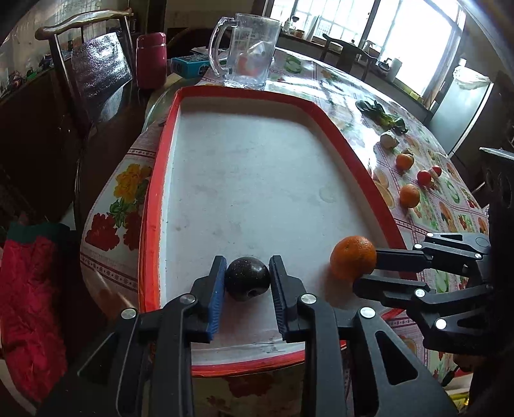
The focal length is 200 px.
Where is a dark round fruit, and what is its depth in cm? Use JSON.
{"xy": [246, 277], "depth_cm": 10.8}
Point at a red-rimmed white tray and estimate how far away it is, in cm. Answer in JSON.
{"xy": [164, 154], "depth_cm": 15.3}
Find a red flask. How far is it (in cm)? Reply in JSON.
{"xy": [151, 59], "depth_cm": 28.5}
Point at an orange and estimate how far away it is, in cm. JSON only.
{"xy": [352, 257], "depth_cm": 12.1}
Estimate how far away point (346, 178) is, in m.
0.212
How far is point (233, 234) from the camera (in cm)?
14.8
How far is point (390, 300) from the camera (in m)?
0.088
